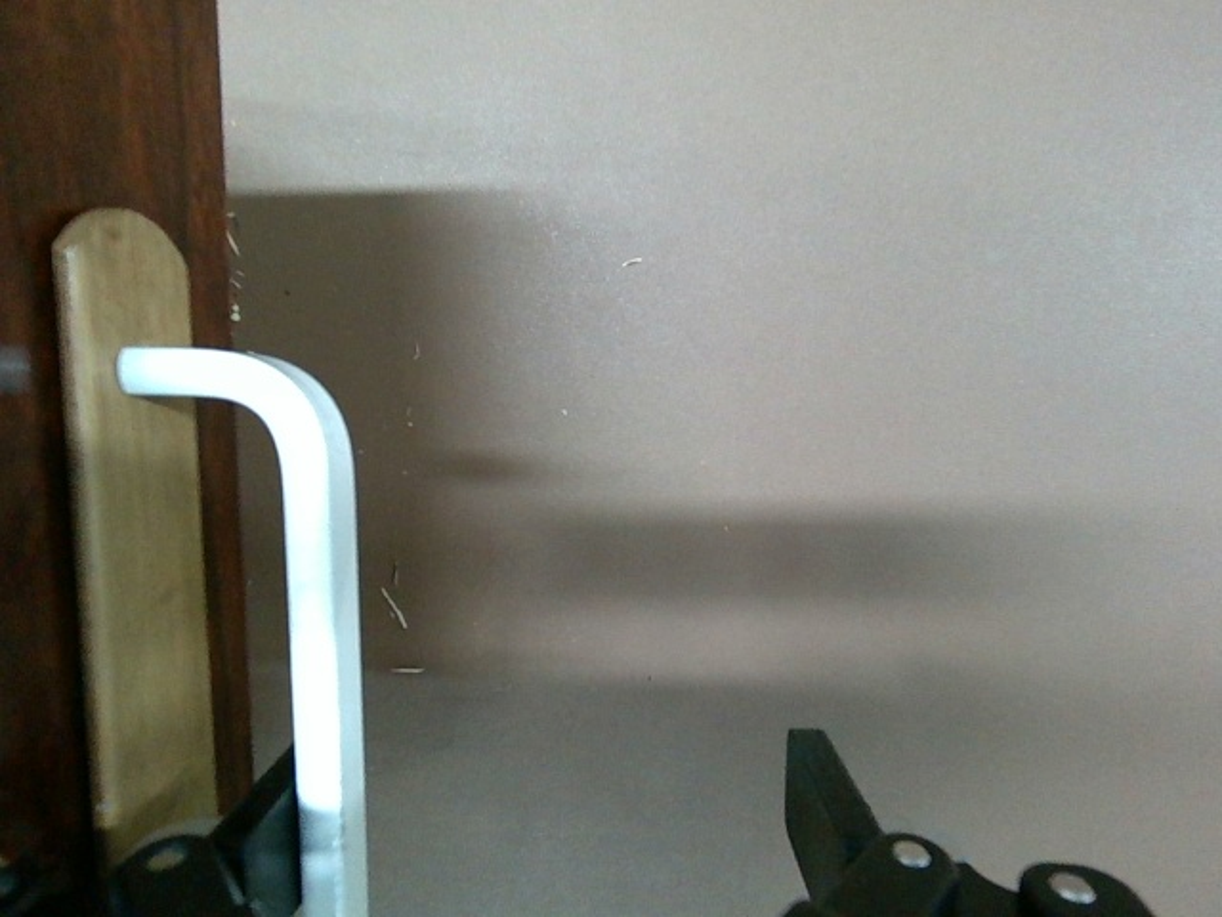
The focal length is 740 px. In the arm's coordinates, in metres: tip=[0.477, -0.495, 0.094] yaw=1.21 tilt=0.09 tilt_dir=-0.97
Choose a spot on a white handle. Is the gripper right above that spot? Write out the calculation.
White handle: at (316, 631)
Where the gripper would land: (602, 594)
Gap right in the image ≈ -0.036 m
Gap up in the image ≈ 0.043 m (as if seen from straight overhead; perspective puts the point's pixel below the landing spot)
Image right, in the arm's axes = (cos(yaw), sin(yaw)) = (cos(1.21), sin(1.21)) = (0.353, 0.936)
Image up, in the arm's axes = (-sin(yaw), cos(yaw)) = (-0.936, 0.353)
Move = gap right × image right + gap up × image up = -0.036 × (0.353, 0.936) + 0.043 × (-0.936, 0.353) = (-0.053, -0.019) m
Goal = tip + move = (0.477, -0.495) + (-0.053, -0.019) = (0.424, -0.514) m
Length of the move = √((-0.053)² + (-0.019)²) = 0.056 m
Lined up (within 0.02 m)? 0.056 ≥ 0.02, so no
